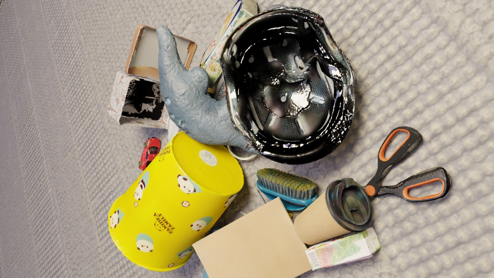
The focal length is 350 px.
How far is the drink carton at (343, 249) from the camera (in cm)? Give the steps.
Edges: (309, 261), (378, 239)
True size parallel to the image plane ≈ 13.0 cm
Size in pixels = sqrt((378 - 309)^2 + (261 - 239)^2) = 72 px
Distance from the camera = focal length * true size / size in pixels = 350 * 13.0 / 72 = 63.2 cm
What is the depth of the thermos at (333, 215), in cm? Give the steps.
Edges: (293, 222), (370, 200)
True size parallel to the image plane ≈ 14.3 cm
Size in pixels = sqrt((370 - 293)^2 + (222 - 200)^2) = 80 px
Distance from the camera = focal length * true size / size in pixels = 350 * 14.3 / 80 = 62.6 cm
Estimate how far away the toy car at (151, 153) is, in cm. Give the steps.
Edges: (153, 137), (143, 170)
True size parallel to the image plane ≈ 10.4 cm
Size in pixels = sqrt((153 - 143)^2 + (170 - 137)^2) = 34 px
Distance from the camera = focal length * true size / size in pixels = 350 * 10.4 / 34 = 107.1 cm
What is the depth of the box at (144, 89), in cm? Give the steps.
Edges: (155, 29), (120, 124)
True size parallel to the image plane ≈ 27.4 cm
Size in pixels = sqrt((155 - 120)^2 + (124 - 29)^2) = 101 px
Distance from the camera = focal length * true size / size in pixels = 350 * 27.4 / 101 = 95.0 cm
